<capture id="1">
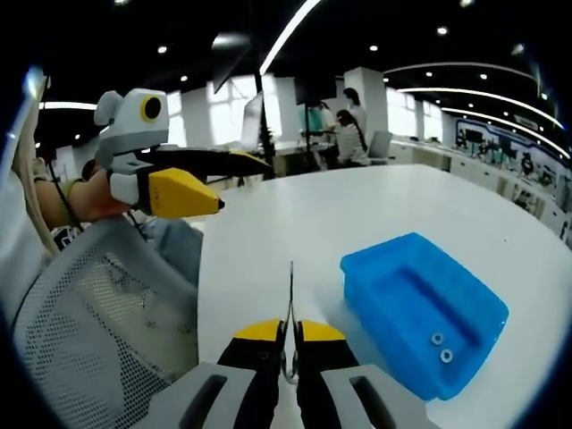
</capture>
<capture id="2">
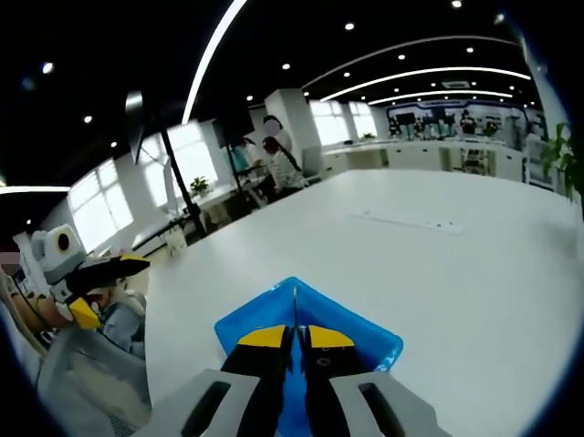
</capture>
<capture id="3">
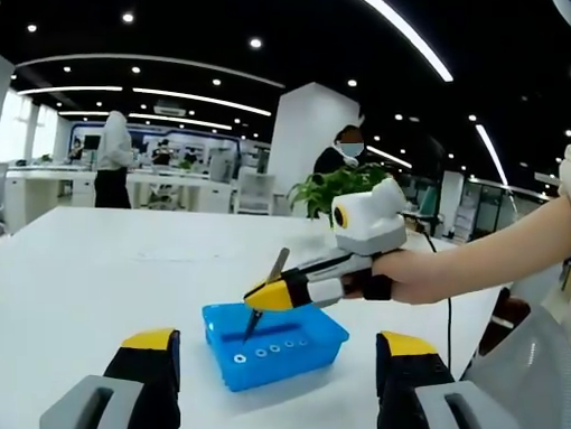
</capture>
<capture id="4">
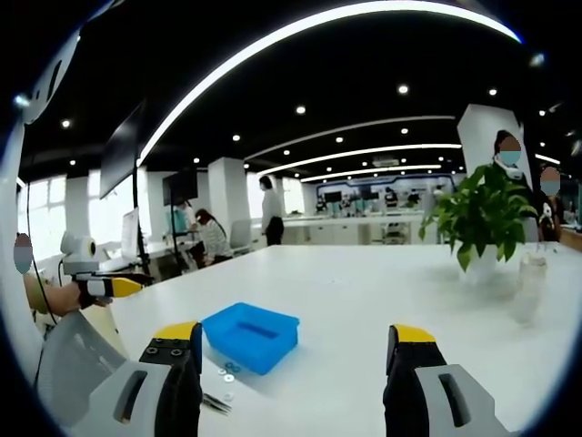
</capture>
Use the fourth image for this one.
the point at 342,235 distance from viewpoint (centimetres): 278.8
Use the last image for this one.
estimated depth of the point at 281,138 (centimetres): 384.0
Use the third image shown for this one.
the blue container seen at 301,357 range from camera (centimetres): 24.1
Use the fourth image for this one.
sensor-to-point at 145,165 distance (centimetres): 327.2
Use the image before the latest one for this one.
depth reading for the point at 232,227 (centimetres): 94.1
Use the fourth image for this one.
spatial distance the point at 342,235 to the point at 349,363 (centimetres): 262.4
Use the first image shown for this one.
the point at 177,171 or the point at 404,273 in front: point at 177,171
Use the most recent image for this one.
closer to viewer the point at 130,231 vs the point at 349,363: point at 349,363
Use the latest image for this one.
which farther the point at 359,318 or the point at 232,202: point at 232,202
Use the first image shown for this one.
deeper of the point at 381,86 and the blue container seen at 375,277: point at 381,86
